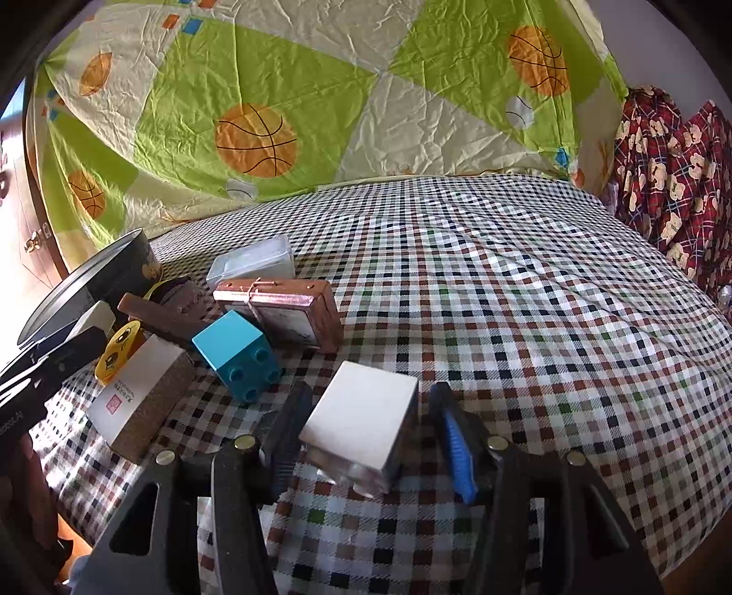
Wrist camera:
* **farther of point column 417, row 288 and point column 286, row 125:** Point column 286, row 125.
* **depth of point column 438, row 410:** 10.0 cm.
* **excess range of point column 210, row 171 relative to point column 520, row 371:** 30.6 cm.
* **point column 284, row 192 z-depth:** 48.6 cm.
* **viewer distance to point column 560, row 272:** 19.0 cm.
